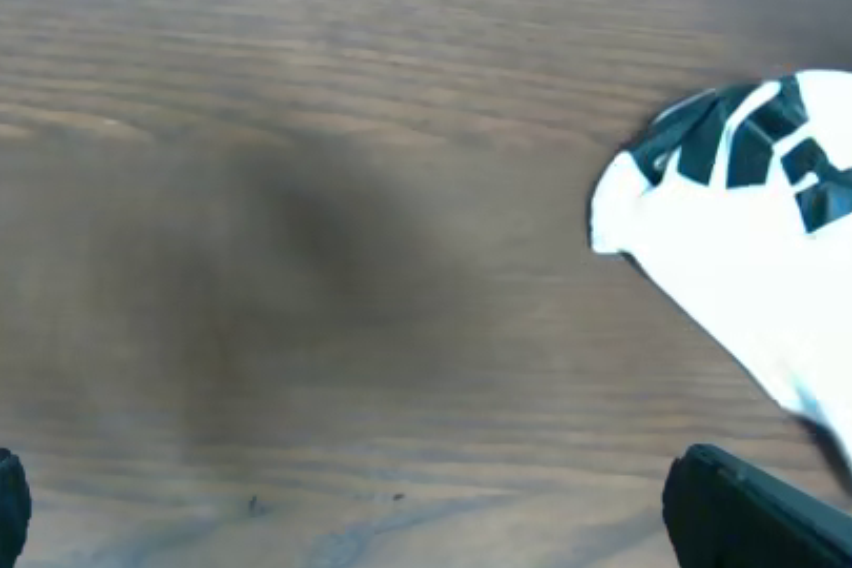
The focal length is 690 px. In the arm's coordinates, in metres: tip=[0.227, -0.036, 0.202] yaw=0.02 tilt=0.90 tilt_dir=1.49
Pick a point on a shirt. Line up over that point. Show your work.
Shirt: at (850, 285)
Spot straight below the gripper: (283, 536)
Offset right in the image: about 0.273 m
Offset up in the image: about 0.116 m
Image right, in the arm's axes = (cos(yaw), sin(yaw)) = (cos(0.02), sin(0.02)) = (1.000, 0.020)
Image up, in the arm's axes = (-sin(yaw), cos(yaw)) = (-0.020, 1.000)
Move = offset right * image right + offset up * image up = 0.273 * (1.000, 0.020) + 0.116 * (-0.020, 1.000) = (0.271, 0.121) m
Target = tip + move = (0.227, -0.036) + (0.271, 0.121) = (0.498, 0.085) m
Distance to move = sqrt(0.271^2 + 0.121^2) = 0.297 m
Lined up before the move (within 0.02 m)? 0.297 >= 0.02, so no
